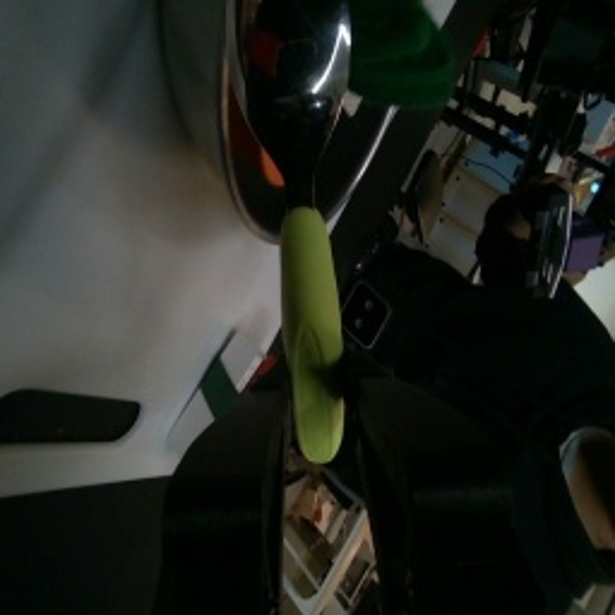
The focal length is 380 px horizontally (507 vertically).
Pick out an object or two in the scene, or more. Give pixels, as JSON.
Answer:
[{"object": "spoon", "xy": [311, 361]}, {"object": "bowl", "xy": [234, 183]}]

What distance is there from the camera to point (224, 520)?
69 mm

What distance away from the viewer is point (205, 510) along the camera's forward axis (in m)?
0.07

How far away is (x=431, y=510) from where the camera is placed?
0.234 feet

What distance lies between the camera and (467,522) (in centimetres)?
7.2

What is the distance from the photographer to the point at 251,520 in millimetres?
69
